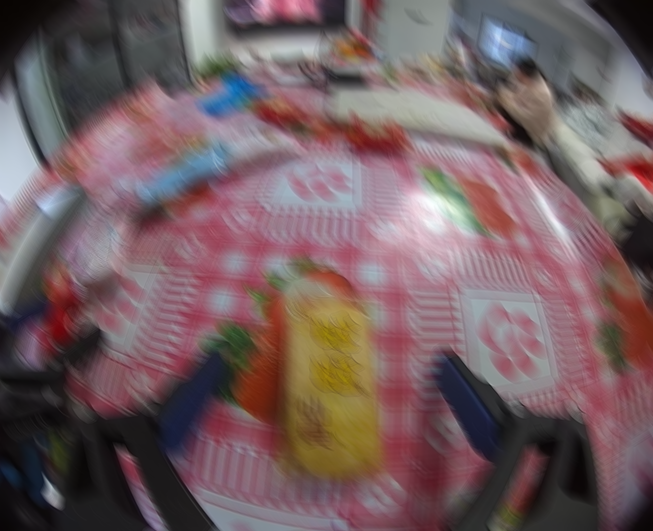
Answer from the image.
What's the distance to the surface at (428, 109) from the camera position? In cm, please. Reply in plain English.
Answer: Along the camera's viewing axis, the surface at (428, 109) is 28.3 centimeters out.
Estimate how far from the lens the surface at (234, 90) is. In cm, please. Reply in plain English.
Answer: The surface at (234, 90) appears at a camera distance of 32.6 centimeters.
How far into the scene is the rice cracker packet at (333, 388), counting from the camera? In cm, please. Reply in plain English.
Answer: The distance between the lens and the rice cracker packet at (333, 388) is 9.1 centimeters.
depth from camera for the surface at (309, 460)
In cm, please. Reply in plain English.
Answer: Looking through the camera, the surface at (309, 460) is about 7.5 centimeters away.
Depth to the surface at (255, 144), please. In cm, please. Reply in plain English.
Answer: The camera depth at the surface at (255, 144) is 19.1 centimeters.
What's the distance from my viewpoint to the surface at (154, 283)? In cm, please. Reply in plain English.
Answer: From the viewpoint of this photo, the surface at (154, 283) is 13.3 centimeters away.
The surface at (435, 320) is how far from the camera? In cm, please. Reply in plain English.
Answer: From the lens, the surface at (435, 320) is about 12.2 centimeters away.
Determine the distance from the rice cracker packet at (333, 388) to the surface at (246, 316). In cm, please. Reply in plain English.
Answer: From the rice cracker packet at (333, 388) to the surface at (246, 316) it is 5.9 centimeters.
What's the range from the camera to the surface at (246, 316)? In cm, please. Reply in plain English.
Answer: The surface at (246, 316) lies at roughly 12.3 centimeters from the camera.
